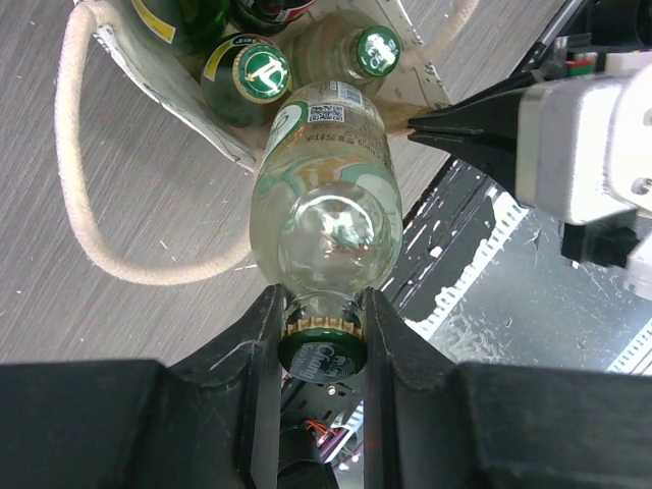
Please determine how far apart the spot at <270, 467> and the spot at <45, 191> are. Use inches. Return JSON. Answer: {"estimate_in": 14.3}
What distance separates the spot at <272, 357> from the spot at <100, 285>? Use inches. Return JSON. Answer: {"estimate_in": 14.5}
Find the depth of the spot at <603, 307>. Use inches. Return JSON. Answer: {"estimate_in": 23.4}
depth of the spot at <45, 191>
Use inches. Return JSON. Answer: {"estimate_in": 13.8}
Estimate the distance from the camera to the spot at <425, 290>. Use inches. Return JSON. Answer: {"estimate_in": 19.5}
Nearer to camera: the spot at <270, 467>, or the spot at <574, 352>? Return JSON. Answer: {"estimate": "spot at <270, 467>"}
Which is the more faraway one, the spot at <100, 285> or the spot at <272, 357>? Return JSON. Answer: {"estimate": "spot at <100, 285>"}
